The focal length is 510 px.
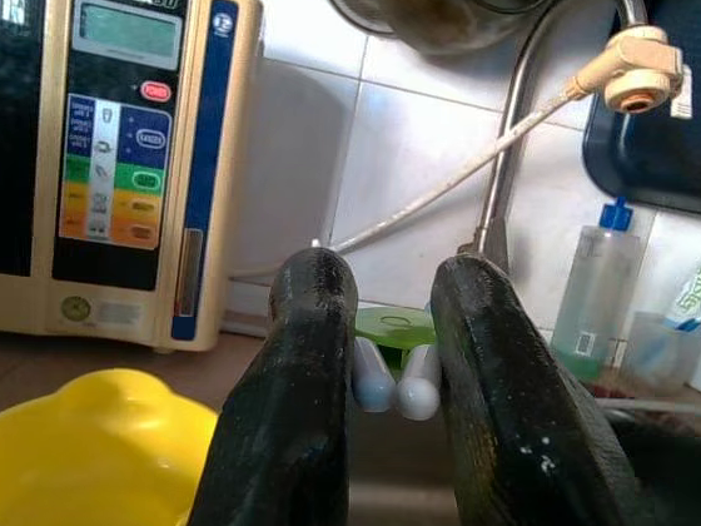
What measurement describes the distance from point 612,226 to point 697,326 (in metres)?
0.147

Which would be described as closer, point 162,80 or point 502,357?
point 502,357

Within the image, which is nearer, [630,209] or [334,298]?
[334,298]

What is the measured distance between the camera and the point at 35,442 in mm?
219

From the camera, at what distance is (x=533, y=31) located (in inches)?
19.74

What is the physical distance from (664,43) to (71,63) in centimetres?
41.5

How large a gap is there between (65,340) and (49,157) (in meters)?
0.152

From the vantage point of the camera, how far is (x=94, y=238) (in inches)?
14.14

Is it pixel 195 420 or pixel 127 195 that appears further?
pixel 127 195

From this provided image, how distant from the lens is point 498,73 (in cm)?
53.8

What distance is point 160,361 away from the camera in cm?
41.2

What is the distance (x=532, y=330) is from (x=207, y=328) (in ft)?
1.153

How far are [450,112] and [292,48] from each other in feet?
0.591

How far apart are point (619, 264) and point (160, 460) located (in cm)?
48.9

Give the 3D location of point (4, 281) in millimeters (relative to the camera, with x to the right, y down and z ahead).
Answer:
(-244, 13, 356)

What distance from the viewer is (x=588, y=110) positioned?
22.07 inches

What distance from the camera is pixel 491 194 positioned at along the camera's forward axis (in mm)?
542

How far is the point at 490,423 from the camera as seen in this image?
60 mm

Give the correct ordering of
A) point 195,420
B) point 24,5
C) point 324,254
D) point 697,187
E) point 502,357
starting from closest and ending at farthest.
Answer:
point 502,357 < point 324,254 < point 195,420 < point 24,5 < point 697,187

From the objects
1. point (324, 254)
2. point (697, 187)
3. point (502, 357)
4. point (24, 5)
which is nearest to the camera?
point (502, 357)

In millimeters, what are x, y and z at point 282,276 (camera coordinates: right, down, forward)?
(-13, 2, 98)

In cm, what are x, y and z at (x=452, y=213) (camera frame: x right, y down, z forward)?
(11.5, -5.7, 56.6)

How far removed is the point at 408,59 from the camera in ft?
1.734
